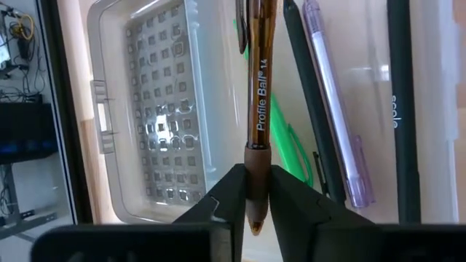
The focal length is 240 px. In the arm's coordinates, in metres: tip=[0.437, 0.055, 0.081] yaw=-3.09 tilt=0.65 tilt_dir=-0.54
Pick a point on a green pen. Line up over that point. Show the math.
Green pen: at (295, 148)
Going straight down, the gripper lands at: (291, 162)
Error right in the image ≈ 0.001 m
Error up in the image ≈ 0.008 m
Image right, in the arm's axes = (cos(yaw), sin(yaw)) = (cos(-3.09), sin(-3.09)) = (-0.999, -0.052)
Image up, in the arm's axes = (-sin(yaw), cos(yaw)) = (0.052, -0.999)
Move = error right * image right + error up * image up = 0.001 * (-0.999, -0.052) + 0.008 * (0.052, -0.999) = (-0.001, -0.008) m
New position = tip + move = (0.437, 0.055) + (-0.001, -0.008) = (0.436, 0.047) m
Length of the move = sqrt((-0.001)^2 + (-0.008)^2) = 0.008 m
Already lined up (within 0.02 m)? 0.008 < 0.02, so yes
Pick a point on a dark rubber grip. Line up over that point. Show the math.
Dark rubber grip: at (256, 157)
Going straight down, the gripper lands at: (291, 162)
Error right in the image ≈ 0.008 m, after correcting for the viewing angle (in raw pixels, the point is left of the landing spot)
Error up in the image ≈ 0.010 m
Image right, in the arm's axes = (cos(yaw), sin(yaw)) = (cos(-3.09), sin(-3.09)) = (-0.999, -0.052)
Image up, in the arm's axes = (-sin(yaw), cos(yaw)) = (0.052, -0.999)
Move = error right * image right + error up * image up = 0.008 * (-0.999, -0.052) + 0.010 * (0.052, -0.999) = (-0.007, -0.010) m
New position = tip + move = (0.437, 0.055) + (-0.007, -0.010) = (0.430, 0.045) m
Length of the move = sqrt((-0.007)^2 + (-0.010)^2) = 0.012 m
Already lined up (within 0.02 m)? 0.012 < 0.02, so yes
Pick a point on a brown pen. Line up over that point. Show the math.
Brown pen: at (260, 73)
Going straight down, the gripper lands at: (291, 162)
Error right in the image ≈ 0.011 m, after correcting for the viewing angle (in raw pixels, the point is left of the landing spot)
Error up in the image ≈ 0.041 m
Image right, in the arm's axes = (cos(yaw), sin(yaw)) = (cos(-3.09), sin(-3.09)) = (-0.999, -0.052)
Image up, in the arm's axes = (-sin(yaw), cos(yaw)) = (0.052, -0.999)
Move = error right * image right + error up * image up = 0.011 * (-0.999, -0.052) + 0.041 * (0.052, -0.999) = (-0.009, -0.042) m
New position = tip + move = (0.437, 0.055) + (-0.009, -0.042) = (0.428, 0.013) m
Length of the move = sqrt((-0.009)^2 + (-0.042)^2) = 0.043 m
Already lined up (within 0.02 m)? 0.043 >= 0.02, so no
